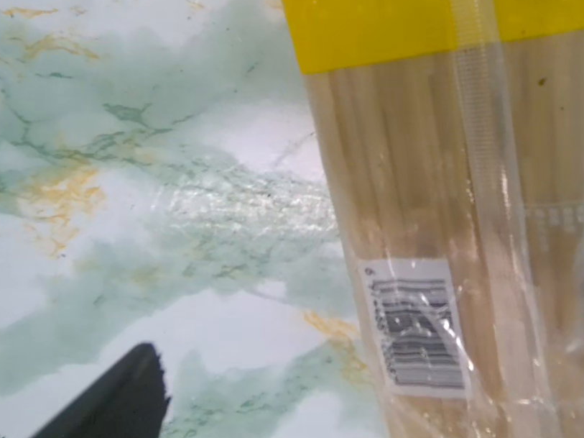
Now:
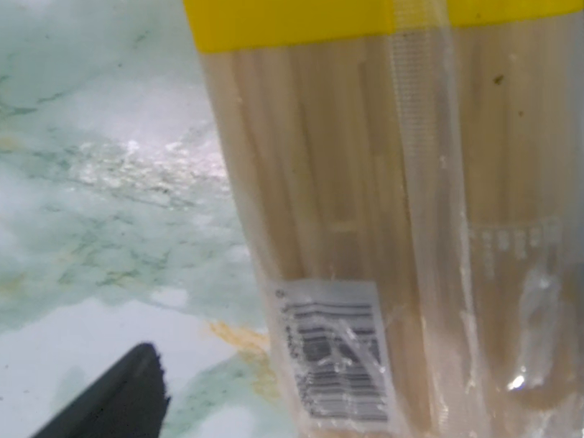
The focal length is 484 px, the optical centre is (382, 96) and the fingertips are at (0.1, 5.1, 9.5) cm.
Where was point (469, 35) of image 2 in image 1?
[516, 47]
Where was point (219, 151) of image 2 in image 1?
[317, 154]
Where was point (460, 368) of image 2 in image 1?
[523, 335]
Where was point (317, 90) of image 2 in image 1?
[395, 100]
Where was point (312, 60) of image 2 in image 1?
[391, 75]
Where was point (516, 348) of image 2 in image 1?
[573, 314]
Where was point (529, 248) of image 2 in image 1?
[576, 223]
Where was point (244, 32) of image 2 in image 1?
[338, 56]
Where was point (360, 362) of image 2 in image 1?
[436, 332]
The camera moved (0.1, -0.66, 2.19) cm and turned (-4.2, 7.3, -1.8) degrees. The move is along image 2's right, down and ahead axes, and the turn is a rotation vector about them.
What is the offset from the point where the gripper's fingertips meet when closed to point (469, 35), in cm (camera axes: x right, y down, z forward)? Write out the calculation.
In image 1: (516, 47)
Lens distortion: small
With the camera's turn undone = (516, 47) rotated by (4.2, -7.3, 1.8) degrees = (454, 16)
Parallax in y = 16 − 35 = -19 px
Pixels from centre = 16 − 96 = -80 px
Depth = (focal length × move down − pixels from centre × move ahead) ÷ parallax = (484 × (-0.66) − (-80) × 2.19) ÷ (-19) = (-319.44 − (-175.2)) ÷ (-19) = -144.24 ÷ (-19) = 7.6 cm
Right of the camera = (x − centre x) × depth ÷ focal length = (469 − 382) × 7.6 ÷ 484 = 1.4 cm
Down from the camera = (y − centre y) × depth ÷ focal length = (35 − 96) × 7.6 ÷ 484 = -1.0 cm
From the fingertips = (right, down, depth) − fingertips = (1.4, -1.0, 7.6) − (0.1, 5.1, 9.5) = (1.3, -6.1, -1.9) cm
Would closing now pinch that exact spot? no
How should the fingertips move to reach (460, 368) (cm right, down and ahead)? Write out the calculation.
In image 1: (523, 335)
Lens distortion: small
With the camera's turn undone = (523, 335) rotated by (4.2, -7.3, 1.8) degrees = (448, 290)
Parallax in y = 290 − 368 = -78 px
Pixels from centre = 290 − 96 = 194 px
Depth = (focal length × move down − pixels from centre × move ahead) ÷ parallax = (484 × (-0.66) − 194 × 2.19) ÷ (-78) = (-319.44 − 424.86) ÷ (-78) = -744.3 ÷ (-78) = 9.5 cm
Right of the camera ≈ 1.5 cm
Down from the camera ≈ 5.0 cm
From the fingertips = (right, down, depth) − fingertips = (1.5, 5.0, 9.5) − (0.1, 5.1, 9.5) = (1.4, -0.1, 0.0) cm
Would closing now pinch that exact spot? yes
